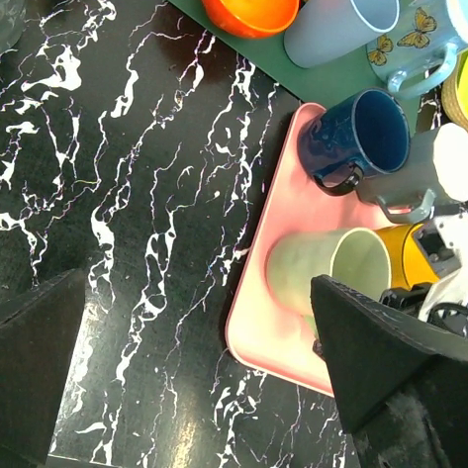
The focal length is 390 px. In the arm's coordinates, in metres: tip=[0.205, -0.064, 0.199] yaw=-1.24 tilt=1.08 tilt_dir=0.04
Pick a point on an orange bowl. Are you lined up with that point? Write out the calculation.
Orange bowl: at (259, 12)
Spot straight below the gripper: (90, 284)
Offset right in the picture ≈ 0.146 m
Offset up in the picture ≈ 0.279 m
Picture right, in the arm's axes = (cos(yaw), sin(yaw)) = (cos(-1.24), sin(-1.24)) = (0.325, -0.946)
Picture up, in the arm's axes = (-sin(yaw), cos(yaw)) = (0.946, 0.325)
Move = offset right × picture right + offset up × picture up = 0.146 × (0.325, -0.946) + 0.279 × (0.946, 0.325) = (0.311, -0.047) m
New position = tip + move = (0.205, -0.064) + (0.311, -0.047) = (0.516, -0.111) m
Distance to move = √(0.311² + (-0.047)²) = 0.315 m
Lined up (within 0.02 m)? 0.315 ≥ 0.02, so no
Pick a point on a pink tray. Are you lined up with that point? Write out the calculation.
Pink tray: at (268, 338)
Spot straight below the gripper: (90, 284)
Offset right in the picture ≈ 0.183 m
Offset up in the picture ≈ -0.053 m
Picture right, in the arm's axes = (cos(yaw), sin(yaw)) = (cos(-1.24), sin(-1.24)) = (0.325, -0.946)
Picture up, in the arm's axes = (-sin(yaw), cos(yaw)) = (0.946, 0.325)
Move = offset right × picture right + offset up × picture up = 0.183 × (0.325, -0.946) + (-0.053) × (0.946, 0.325) = (0.009, -0.190) m
New position = tip + move = (0.205, -0.064) + (0.009, -0.190) = (0.214, -0.254) m
Distance to move = √(0.009² + (-0.190)²) = 0.190 m
Lined up (within 0.02 m)? 0.190 ≥ 0.02, so no
